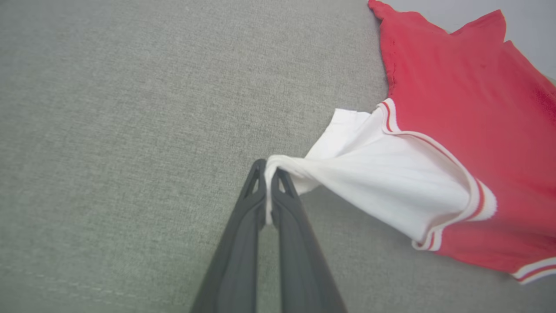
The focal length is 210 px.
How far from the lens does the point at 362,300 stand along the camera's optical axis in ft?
0.426

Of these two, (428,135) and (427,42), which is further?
(427,42)

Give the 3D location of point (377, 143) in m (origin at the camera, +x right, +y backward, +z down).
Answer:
(0.080, -0.166, -0.005)

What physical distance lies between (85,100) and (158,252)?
0.408 feet

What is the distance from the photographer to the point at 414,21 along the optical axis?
0.951 feet

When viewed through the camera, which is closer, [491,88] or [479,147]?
[479,147]

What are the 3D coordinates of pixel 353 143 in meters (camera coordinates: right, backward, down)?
(0.061, -0.165, -0.005)

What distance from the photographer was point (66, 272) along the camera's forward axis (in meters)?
0.107

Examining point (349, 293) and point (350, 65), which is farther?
point (350, 65)

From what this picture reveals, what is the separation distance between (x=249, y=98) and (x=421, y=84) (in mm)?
187

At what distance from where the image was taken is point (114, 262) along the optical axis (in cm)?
11.3

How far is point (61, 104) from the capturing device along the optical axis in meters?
0.147

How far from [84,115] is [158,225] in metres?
0.098

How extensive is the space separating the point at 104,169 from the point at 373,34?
321mm

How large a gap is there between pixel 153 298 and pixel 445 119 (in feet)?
0.902

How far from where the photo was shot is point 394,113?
19.0 centimetres

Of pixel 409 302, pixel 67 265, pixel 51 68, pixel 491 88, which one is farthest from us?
pixel 491 88

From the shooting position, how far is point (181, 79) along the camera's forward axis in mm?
172

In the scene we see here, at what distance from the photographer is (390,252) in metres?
0.146

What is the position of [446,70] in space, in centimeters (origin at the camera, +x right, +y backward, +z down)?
(20.3, -24.4, -9.4)

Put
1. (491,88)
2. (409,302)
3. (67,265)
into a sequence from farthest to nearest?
(491,88), (409,302), (67,265)

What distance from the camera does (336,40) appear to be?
0.793ft

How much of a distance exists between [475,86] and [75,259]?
39.3 cm
